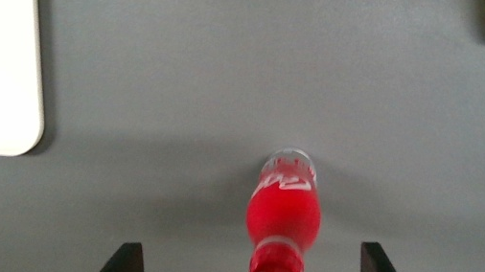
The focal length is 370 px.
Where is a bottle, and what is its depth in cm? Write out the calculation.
Position in the image: (282, 218)
Edge pixels: (247, 226), (318, 226)
Span in the image = 318 − 247 = 71 px
Real span ≈ 4.4 cm
Distance from the camera = focal length × real span ÷ span in the image = 370 × 4.4 ÷ 71 = 22.9 cm
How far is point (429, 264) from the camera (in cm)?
36.2
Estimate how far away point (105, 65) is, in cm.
35.3
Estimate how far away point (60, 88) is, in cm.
35.9
